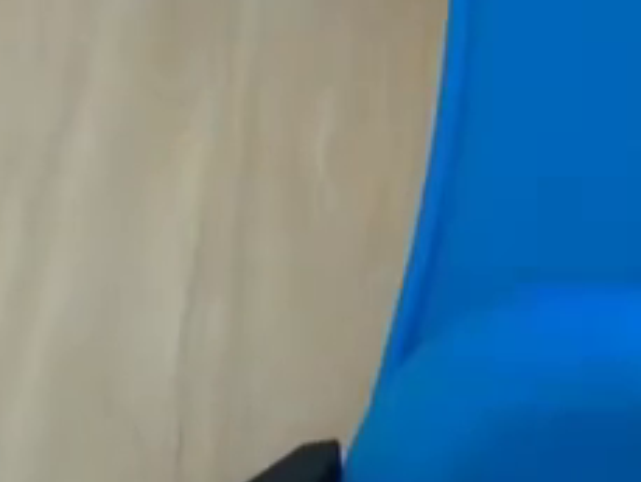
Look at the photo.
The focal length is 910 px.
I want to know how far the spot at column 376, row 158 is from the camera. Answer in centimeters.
19.4
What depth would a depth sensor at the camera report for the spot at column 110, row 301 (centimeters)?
18.5
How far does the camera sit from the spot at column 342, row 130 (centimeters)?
19.5
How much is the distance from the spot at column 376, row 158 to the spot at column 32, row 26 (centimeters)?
7.2
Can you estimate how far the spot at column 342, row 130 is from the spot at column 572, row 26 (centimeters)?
9.5
